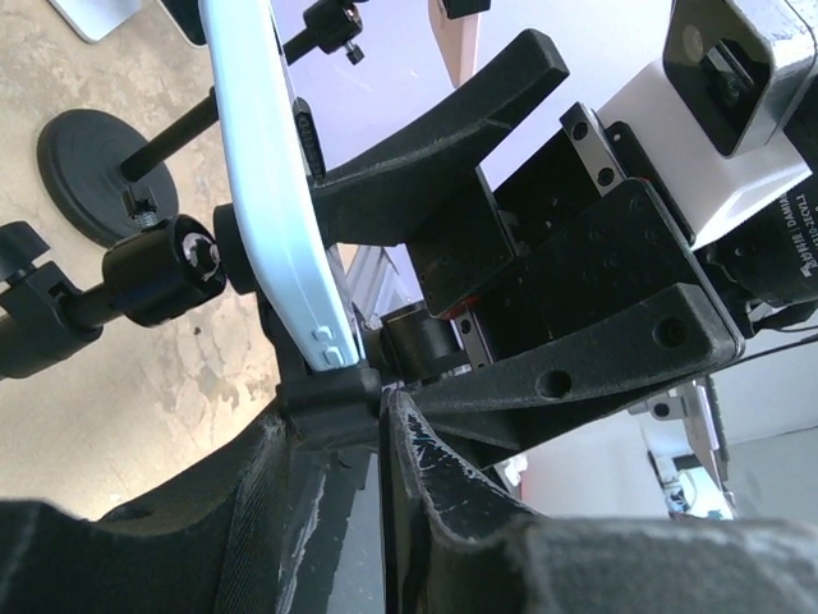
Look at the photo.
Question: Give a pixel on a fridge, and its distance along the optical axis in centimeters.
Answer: fridge not found

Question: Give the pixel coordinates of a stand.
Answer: <159, 266>

